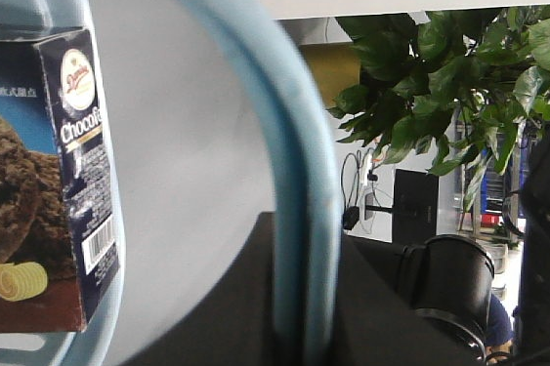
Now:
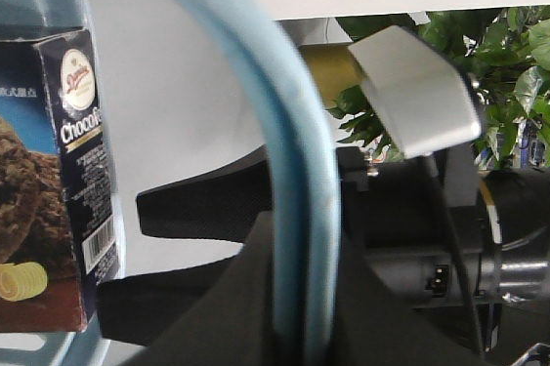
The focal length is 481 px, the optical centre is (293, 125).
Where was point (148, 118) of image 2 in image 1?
[148, 118]
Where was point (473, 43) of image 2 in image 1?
[473, 43]
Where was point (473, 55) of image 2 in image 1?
[473, 54]
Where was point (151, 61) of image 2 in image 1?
[151, 61]
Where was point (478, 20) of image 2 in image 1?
[478, 19]
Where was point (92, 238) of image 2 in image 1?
moved
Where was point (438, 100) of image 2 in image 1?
moved
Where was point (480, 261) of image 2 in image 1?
moved
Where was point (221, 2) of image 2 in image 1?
moved
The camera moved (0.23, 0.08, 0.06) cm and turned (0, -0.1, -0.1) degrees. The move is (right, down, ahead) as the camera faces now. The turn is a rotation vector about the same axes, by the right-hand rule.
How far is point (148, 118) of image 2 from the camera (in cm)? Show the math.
Same point in image 1: (148, 118)
Lens distortion: small
With the camera's turn undone = (148, 118) rotated by (0, 0.1, 0.1) degrees = (149, 118)
Disparity in x = 149 - 148 = 1 px, too small to triangulate
Depth ≈ 132.2 cm
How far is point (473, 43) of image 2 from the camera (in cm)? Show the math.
Same point in image 1: (473, 43)
Lens distortion: small
With the camera's turn undone = (473, 43) rotated by (0, 0.1, 0.1) degrees = (474, 43)
Disparity in x = 474 - 473 = 1 px, too small to triangulate
Depth ≈ 159.1 cm
